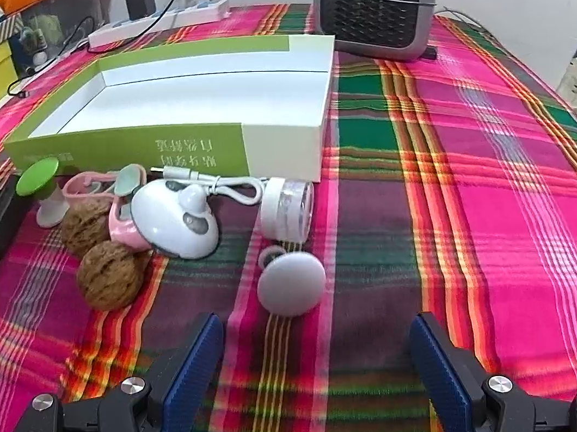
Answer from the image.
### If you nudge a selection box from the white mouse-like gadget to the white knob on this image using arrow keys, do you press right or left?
right

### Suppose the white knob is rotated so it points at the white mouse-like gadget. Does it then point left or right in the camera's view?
left

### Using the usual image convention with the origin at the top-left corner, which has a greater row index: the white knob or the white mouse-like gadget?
the white knob

